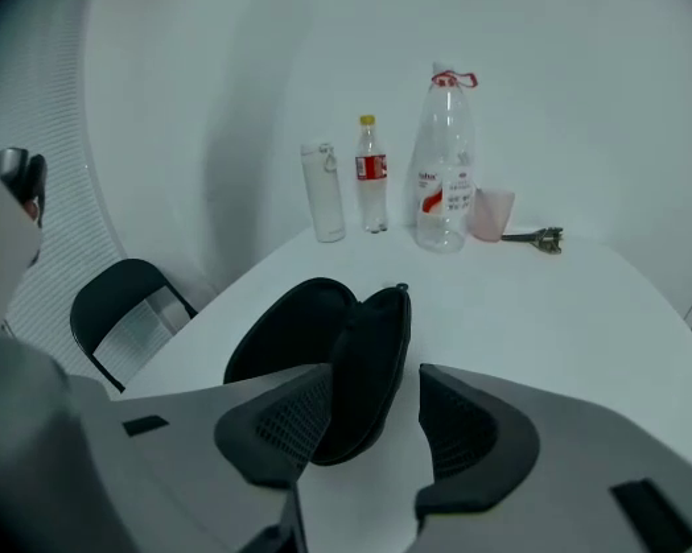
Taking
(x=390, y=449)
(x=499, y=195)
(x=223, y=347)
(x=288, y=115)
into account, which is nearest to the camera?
(x=390, y=449)

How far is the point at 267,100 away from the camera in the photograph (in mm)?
381

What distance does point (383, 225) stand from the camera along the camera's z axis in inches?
17.46

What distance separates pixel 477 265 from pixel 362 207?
0.273 meters

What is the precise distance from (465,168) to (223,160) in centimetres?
65.5

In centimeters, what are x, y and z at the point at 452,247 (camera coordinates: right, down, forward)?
(19.0, -5.2, 32.2)

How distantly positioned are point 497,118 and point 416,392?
0.472m

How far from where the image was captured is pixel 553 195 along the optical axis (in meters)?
0.269

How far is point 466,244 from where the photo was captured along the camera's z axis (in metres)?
0.337

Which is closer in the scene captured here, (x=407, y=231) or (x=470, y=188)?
(x=470, y=188)

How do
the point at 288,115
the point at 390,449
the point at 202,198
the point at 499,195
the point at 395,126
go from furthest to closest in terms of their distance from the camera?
the point at 202,198 → the point at 288,115 → the point at 395,126 → the point at 499,195 → the point at 390,449

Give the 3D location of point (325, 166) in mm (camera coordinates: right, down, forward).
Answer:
(-42, -203, 342)

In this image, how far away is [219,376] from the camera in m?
0.206

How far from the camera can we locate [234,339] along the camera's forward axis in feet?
0.812

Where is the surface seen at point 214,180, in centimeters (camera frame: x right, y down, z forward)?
(-44.8, -31.3, 57.4)

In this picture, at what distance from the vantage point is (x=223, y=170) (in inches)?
21.33

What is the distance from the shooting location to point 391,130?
33.9 cm

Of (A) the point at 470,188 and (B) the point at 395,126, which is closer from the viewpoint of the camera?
(A) the point at 470,188

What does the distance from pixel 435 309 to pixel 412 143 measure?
0.335m

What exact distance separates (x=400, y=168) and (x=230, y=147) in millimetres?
496

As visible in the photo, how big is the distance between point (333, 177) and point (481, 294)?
0.331 meters

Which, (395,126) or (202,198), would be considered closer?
(395,126)

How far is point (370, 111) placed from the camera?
33.1cm
